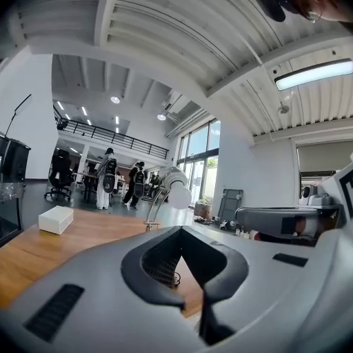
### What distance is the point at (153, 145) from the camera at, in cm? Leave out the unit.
728.1

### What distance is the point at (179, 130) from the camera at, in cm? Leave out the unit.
664.1

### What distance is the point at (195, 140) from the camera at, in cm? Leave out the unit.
579.8

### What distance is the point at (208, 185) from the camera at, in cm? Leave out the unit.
437.8

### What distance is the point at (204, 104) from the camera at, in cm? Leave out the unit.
162.8

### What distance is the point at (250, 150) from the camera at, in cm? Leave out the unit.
268.4

